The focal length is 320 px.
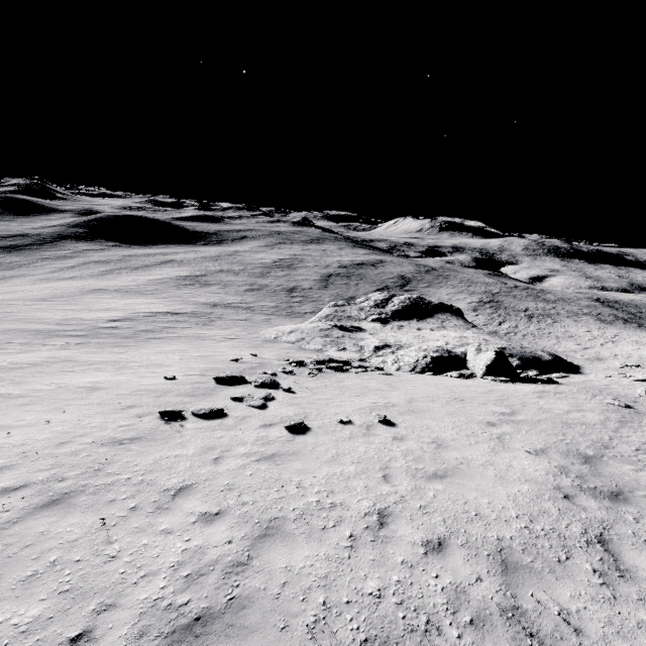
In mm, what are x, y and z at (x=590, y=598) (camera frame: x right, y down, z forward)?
(4135, 4245, 4984)

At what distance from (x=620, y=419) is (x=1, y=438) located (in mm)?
20100

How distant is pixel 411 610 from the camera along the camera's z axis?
4586 mm

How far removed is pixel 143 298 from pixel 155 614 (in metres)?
48.1

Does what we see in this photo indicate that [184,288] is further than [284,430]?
Yes

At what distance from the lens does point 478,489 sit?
7465 mm

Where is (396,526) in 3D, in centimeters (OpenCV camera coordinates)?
(138, 384, 610)

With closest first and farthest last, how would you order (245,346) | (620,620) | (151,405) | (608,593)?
(620,620)
(608,593)
(151,405)
(245,346)

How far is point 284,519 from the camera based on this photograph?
6094mm

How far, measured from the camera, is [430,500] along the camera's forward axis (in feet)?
22.8

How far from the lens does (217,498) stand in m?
6.56

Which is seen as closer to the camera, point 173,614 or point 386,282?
point 173,614

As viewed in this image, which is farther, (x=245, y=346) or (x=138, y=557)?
(x=245, y=346)

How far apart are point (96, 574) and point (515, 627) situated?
6025mm

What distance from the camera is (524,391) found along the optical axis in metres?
16.2

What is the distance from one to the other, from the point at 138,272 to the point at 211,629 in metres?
80.3

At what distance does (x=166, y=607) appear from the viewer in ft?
14.3

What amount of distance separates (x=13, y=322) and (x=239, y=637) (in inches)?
1293

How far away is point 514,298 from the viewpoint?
6869 centimetres

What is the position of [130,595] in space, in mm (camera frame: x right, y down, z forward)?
(-2665, 3770, 4477)

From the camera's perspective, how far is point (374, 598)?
4711mm

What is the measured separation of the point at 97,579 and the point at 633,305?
101m

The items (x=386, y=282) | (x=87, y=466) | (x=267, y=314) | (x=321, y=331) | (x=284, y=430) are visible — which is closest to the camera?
(x=87, y=466)
